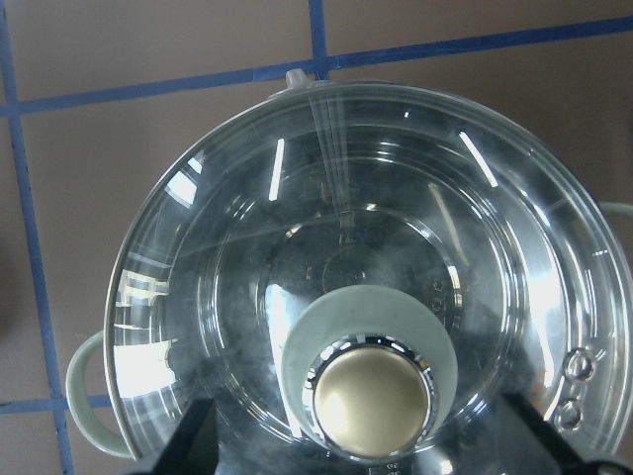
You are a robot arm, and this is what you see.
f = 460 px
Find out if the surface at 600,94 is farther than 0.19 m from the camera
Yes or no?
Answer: Yes.
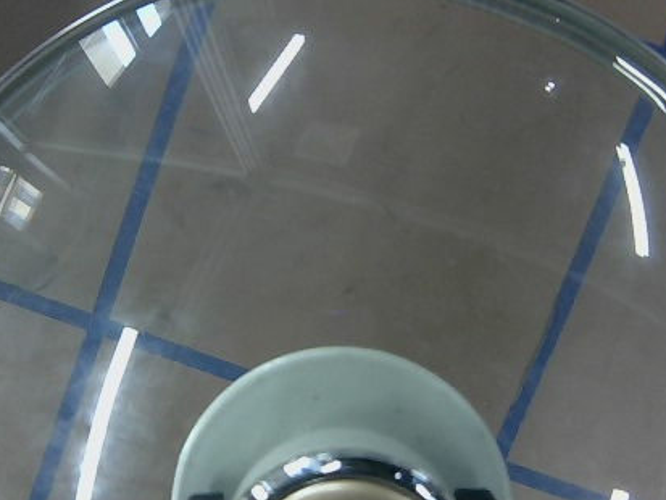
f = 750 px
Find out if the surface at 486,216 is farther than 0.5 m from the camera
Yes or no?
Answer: No.
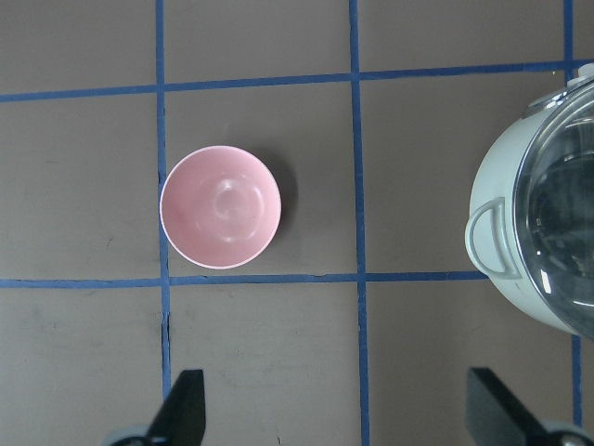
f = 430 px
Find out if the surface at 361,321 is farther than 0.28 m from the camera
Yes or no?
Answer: Yes.
